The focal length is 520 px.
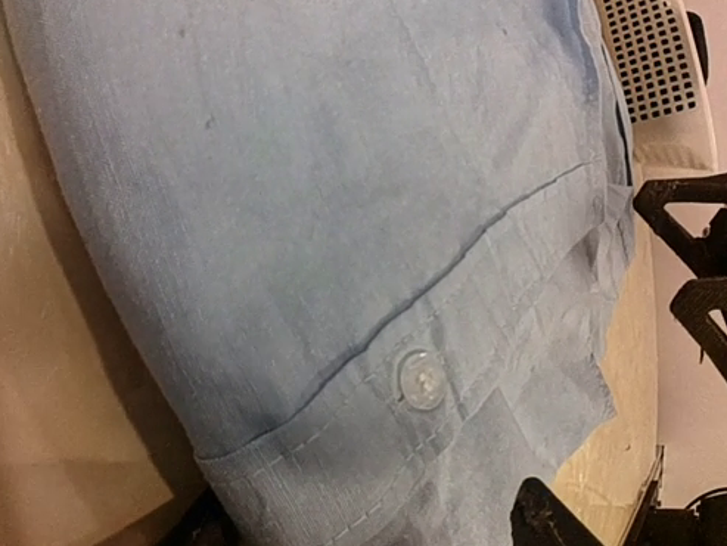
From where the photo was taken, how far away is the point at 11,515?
0.210 ft

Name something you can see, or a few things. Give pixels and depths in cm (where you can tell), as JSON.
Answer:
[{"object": "cuff", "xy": [381, 470], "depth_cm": 11.5}, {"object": "white button", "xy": [419, 378]}]

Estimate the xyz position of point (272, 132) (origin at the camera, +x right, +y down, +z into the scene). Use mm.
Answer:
(-20, -30, 109)

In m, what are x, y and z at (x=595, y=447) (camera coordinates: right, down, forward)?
(0.164, 0.126, 0.333)

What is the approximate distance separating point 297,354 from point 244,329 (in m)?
0.014

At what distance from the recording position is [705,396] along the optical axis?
66.0 cm

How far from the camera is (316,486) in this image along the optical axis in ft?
0.330

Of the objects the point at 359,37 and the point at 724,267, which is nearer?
the point at 359,37

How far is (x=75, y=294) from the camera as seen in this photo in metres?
0.078

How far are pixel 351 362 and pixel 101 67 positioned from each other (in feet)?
0.260

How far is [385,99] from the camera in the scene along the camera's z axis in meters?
0.139

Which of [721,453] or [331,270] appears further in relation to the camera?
[721,453]

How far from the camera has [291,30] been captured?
115mm

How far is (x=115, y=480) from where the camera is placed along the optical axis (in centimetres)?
8.0

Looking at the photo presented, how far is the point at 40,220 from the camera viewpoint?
0.074 meters

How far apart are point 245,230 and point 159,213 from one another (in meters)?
0.019

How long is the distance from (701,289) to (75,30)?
19.9 centimetres
